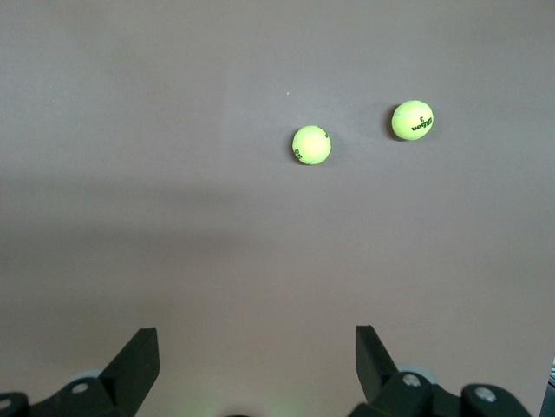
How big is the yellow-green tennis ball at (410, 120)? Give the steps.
Real span: about 6.7 cm
Opposite edges: (392, 120), (433, 120)
Span in the image = 433 - 392 = 41 px
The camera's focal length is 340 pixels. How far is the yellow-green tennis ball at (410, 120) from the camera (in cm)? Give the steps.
Depth = focal length * real span / span in the image = 340 * 6.7 / 41 = 55.6 cm
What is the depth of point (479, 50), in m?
0.612
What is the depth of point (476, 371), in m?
0.723
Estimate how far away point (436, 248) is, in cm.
67.1
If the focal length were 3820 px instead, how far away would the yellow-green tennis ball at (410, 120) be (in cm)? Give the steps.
Depth = focal length * real span / span in the image = 3820 * 6.7 / 41 = 624.2 cm
